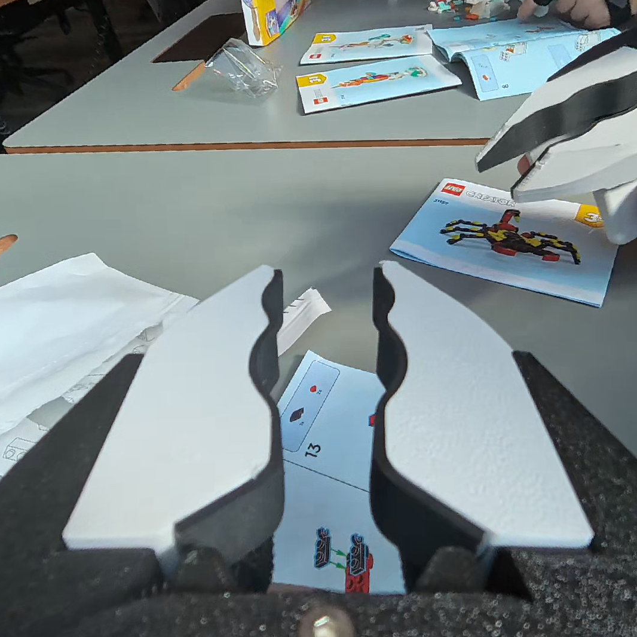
lens-to-spot at (432,186) distance: 387mm
camera-to-spot at (387,288) distance: 114mm
depth to the spot at (391,312): 103mm
the spot at (403,89) distance from viewpoint: 517mm
the spot at (51,529) range from camera: 65mm
camera depth of the spot at (459,412): 81mm
